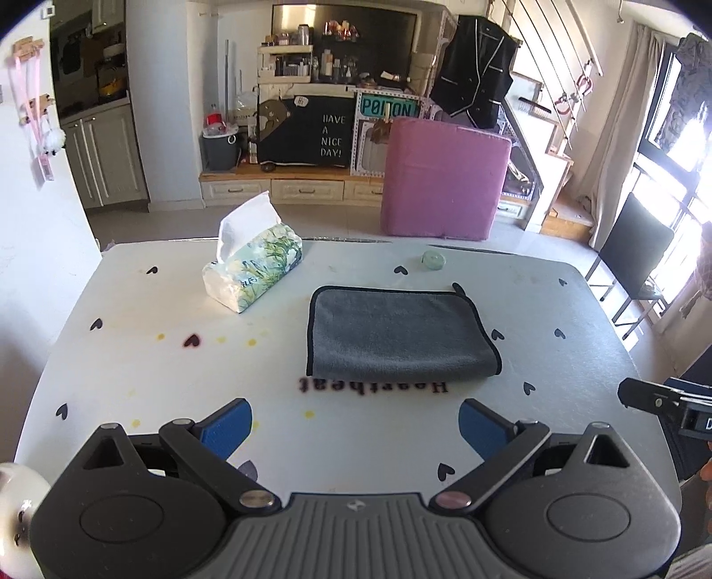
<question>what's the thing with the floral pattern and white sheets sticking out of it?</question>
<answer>it's a pack of tissues.</answer>
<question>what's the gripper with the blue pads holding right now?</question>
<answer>nothing, it's empty</answer>
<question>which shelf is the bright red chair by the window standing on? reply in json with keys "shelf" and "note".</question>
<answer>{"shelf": null, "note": "the chair by the window is dark, not bright red, and it's standing on the floor"}</answer>
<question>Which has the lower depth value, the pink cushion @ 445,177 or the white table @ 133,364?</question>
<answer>the white table</answer>
